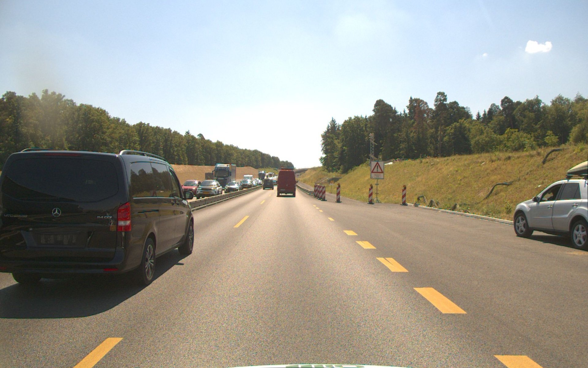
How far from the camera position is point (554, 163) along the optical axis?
87.6 feet

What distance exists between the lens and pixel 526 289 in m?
7.38

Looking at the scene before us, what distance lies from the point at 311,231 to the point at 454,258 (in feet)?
19.8

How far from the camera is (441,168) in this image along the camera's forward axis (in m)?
44.4

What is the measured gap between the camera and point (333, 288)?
23.5 feet

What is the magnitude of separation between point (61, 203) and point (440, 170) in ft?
136

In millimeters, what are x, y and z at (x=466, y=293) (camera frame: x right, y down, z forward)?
(2393, 1523, 7041)

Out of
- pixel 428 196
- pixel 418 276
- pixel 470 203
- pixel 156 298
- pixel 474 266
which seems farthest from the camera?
pixel 428 196

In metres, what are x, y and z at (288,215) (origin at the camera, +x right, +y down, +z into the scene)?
(-0.51, 1.55, 23.64)

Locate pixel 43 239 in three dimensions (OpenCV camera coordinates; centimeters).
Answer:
(-289, 63, 558)

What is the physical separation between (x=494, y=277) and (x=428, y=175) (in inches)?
1497

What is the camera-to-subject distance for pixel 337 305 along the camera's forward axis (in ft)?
20.6

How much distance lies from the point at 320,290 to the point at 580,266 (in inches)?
226

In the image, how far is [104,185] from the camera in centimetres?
560

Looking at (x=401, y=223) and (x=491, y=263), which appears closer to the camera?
(x=491, y=263)

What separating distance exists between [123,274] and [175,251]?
3.29m

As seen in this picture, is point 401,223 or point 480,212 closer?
point 401,223

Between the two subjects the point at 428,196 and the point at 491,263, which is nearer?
the point at 491,263

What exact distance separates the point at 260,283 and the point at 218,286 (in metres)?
0.65

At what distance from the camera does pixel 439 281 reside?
7936 millimetres

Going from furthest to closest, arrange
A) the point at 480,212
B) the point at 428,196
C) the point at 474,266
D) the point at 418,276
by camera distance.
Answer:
the point at 428,196
the point at 480,212
the point at 474,266
the point at 418,276

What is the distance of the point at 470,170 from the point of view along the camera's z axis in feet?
120

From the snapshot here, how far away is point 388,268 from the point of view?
906 cm
